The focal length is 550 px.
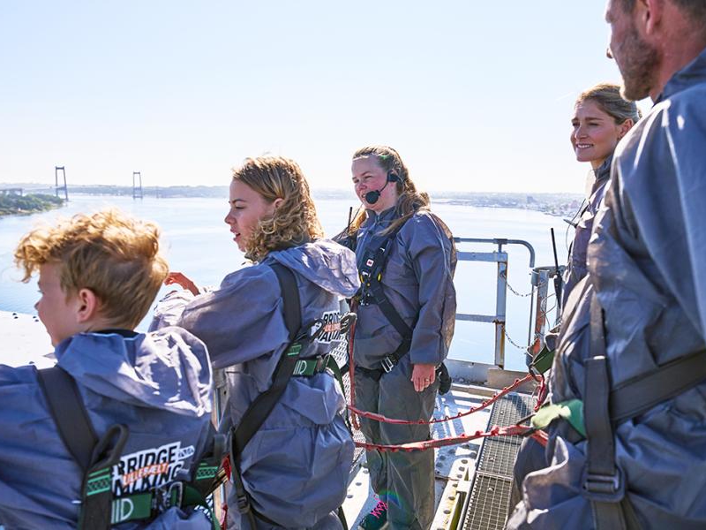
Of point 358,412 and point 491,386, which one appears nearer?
point 358,412

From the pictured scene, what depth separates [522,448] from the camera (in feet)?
4.52

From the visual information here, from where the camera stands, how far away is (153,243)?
147 centimetres

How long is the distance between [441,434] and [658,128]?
367 centimetres

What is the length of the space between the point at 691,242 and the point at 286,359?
138 centimetres

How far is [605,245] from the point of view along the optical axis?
1002 mm

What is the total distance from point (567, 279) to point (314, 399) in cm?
111

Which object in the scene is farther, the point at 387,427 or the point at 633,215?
the point at 387,427

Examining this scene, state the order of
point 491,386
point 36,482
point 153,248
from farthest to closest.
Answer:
point 491,386, point 153,248, point 36,482

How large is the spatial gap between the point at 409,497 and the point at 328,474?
47.3 inches

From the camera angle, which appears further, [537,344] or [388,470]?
[537,344]

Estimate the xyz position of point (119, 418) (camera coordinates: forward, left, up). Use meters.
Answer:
(1.23, 0.51, -0.34)

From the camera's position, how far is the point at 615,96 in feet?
7.96

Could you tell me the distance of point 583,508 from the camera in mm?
1044

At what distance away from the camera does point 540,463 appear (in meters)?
1.32

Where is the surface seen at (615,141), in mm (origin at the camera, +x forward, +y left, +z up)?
(2420, -1190, 556)

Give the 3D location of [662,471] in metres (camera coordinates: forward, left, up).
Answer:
(0.95, -0.55, -0.37)

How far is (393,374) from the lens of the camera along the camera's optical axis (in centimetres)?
308

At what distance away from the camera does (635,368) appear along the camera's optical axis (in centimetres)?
98

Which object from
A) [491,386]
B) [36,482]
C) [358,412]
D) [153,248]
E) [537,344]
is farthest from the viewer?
[491,386]

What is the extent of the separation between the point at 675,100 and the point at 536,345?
3.03 meters

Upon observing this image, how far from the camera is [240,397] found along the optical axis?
75.8 inches

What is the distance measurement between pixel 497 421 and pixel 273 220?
6.38ft
